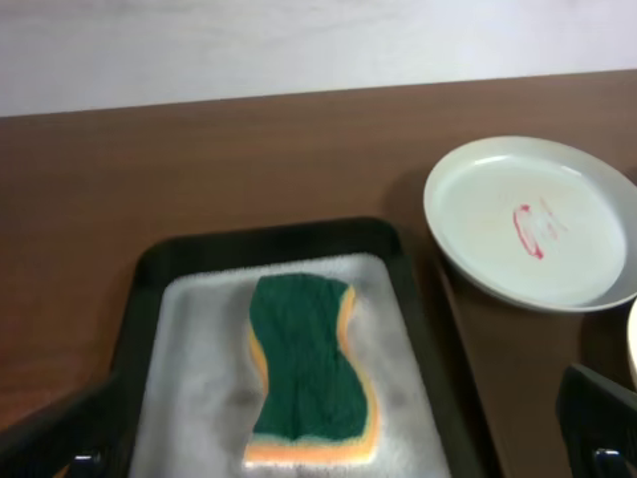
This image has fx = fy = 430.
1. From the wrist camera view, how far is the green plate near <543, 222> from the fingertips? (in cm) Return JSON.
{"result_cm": 32.4}
